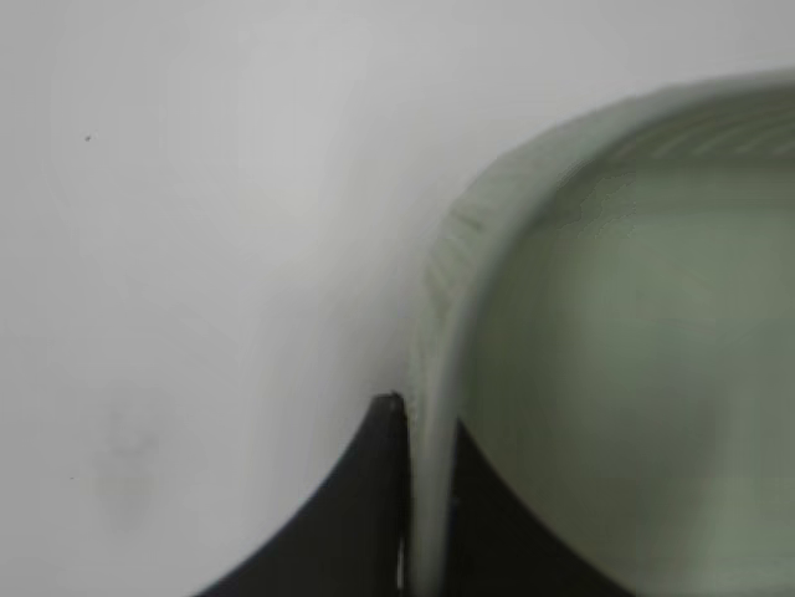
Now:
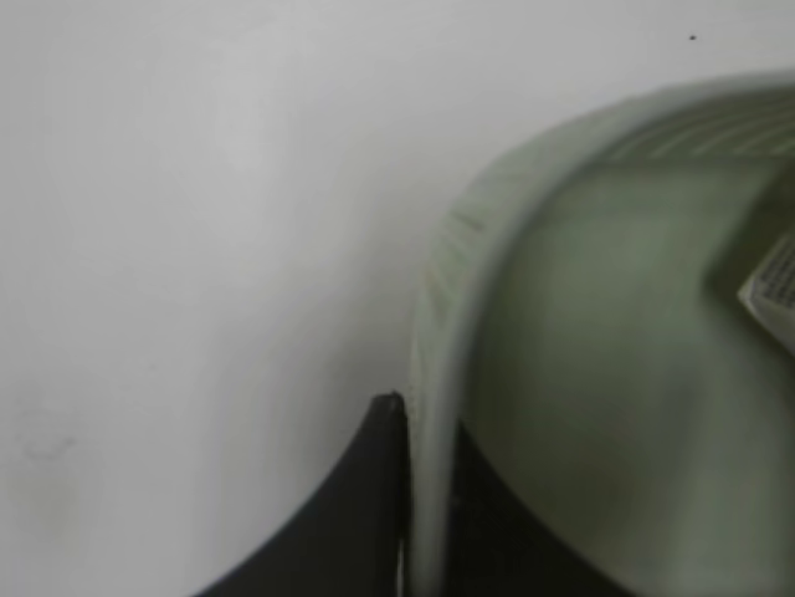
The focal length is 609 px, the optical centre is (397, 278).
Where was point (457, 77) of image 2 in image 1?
[444, 160]
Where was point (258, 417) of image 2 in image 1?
[281, 435]
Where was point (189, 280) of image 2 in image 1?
[227, 323]
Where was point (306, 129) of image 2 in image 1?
[322, 202]
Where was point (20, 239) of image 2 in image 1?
[95, 290]
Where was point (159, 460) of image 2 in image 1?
[200, 470]
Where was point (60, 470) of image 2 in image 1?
[119, 477]
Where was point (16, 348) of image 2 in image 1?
[89, 377]
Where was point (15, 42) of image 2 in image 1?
[96, 138]
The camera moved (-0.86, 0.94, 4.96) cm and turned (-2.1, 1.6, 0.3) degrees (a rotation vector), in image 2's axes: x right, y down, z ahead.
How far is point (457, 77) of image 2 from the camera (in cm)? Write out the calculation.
Same point in image 1: (444, 160)
Lens distortion: small
Without the rotation = (444, 160) rotated by (2.1, -1.6, -0.3) degrees = (427, 137)
Shift in y = 137 - 77 = 60 px
Pixels from centre = 137 - 278 = -141 px
Depth = (focal length · move down - pixels from centre · move ahead) / shift = (609 · 0.94 - (-141) · 4.96) / 60 = (572.46 - (-699.36)) / 60 = 1271.82 / 60 = 21.2 cm
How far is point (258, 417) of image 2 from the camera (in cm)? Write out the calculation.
Same point in image 1: (281, 435)
Lens distortion: small
Without the rotation = (281, 435) rotated by (2.1, -1.6, -0.3) degrees = (265, 413)
Shift in x = 265 - 258 = 7 px, too small to triangulate
Depth ≈ 22.3 cm
